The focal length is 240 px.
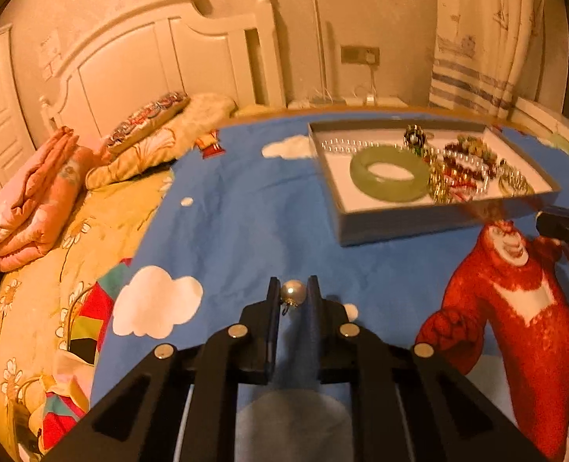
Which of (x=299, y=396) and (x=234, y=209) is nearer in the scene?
(x=299, y=396)

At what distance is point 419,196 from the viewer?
0.19 metres

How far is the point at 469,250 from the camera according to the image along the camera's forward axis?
0.15 metres

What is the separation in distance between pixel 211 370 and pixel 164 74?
120.9cm

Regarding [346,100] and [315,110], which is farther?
[346,100]

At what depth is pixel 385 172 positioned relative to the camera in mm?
227

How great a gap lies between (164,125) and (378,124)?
720mm

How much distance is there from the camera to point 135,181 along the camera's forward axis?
68.5 centimetres

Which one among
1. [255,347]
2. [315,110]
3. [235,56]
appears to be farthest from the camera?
[235,56]

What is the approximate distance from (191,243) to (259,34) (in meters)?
0.95

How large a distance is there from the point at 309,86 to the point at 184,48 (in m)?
0.59

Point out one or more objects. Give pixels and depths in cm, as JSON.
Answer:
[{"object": "small pearl earring", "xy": [293, 292], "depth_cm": 11.7}]

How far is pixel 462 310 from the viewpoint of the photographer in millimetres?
118

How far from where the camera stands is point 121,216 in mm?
544

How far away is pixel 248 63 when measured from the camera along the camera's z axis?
2.712 feet

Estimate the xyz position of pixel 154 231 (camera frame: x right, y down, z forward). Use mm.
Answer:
(-123, 1, 206)

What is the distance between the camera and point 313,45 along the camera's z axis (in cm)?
79.8

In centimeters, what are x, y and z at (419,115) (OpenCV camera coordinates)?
(22.1, -19.2, 32.2)
